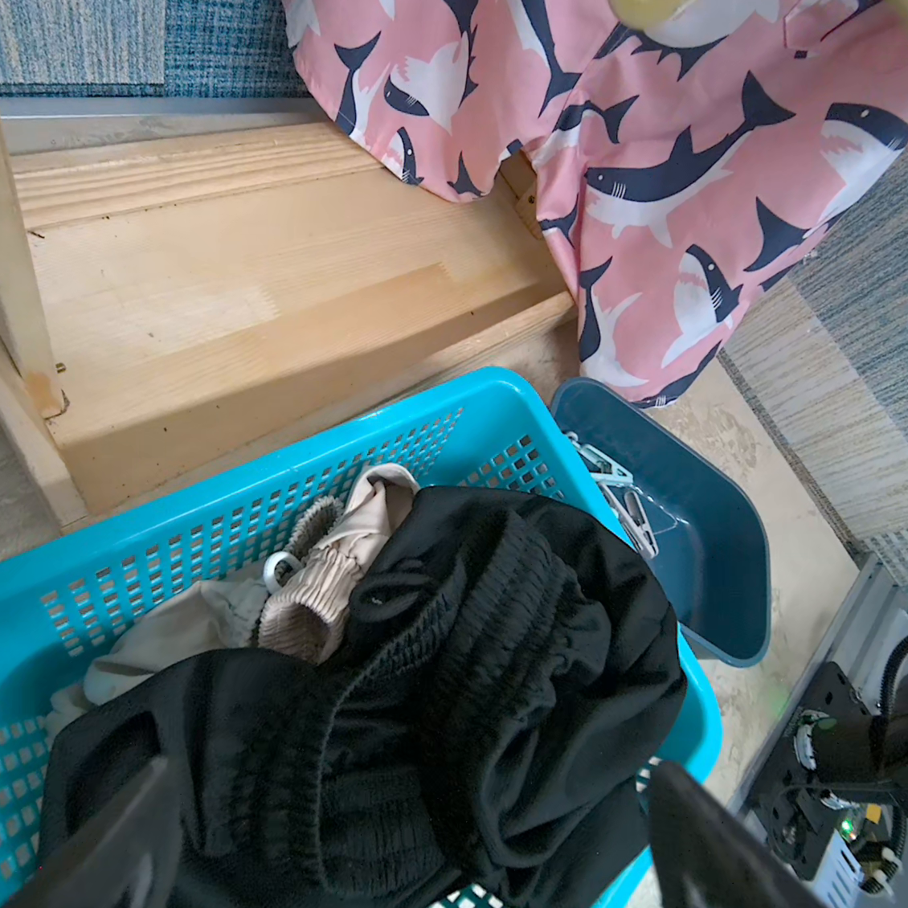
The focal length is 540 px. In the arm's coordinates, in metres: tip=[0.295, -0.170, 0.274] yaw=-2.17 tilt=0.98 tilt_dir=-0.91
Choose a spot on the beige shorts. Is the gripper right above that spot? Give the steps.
Beige shorts: at (337, 554)
Where the gripper would land: (275, 726)
Error right in the picture: about 0.024 m
Error up in the picture: about 0.071 m
Picture right, in the arm's axes = (cos(yaw), sin(yaw)) = (cos(-2.17), sin(-2.17)) = (-0.564, -0.826)
Picture up, in the arm's axes = (-sin(yaw), cos(yaw)) = (0.826, -0.564)
Move = error right * picture right + error up * picture up = 0.024 * (-0.564, -0.826) + 0.071 * (0.826, -0.564) = (0.045, -0.060) m
Target = tip + move = (0.295, -0.170) + (0.045, -0.060) = (0.340, -0.230) m
Distance to move = sqrt(0.045^2 + (-0.060)^2) = 0.075 m
Lined up (within 0.02 m)? 0.075 >= 0.02, so no
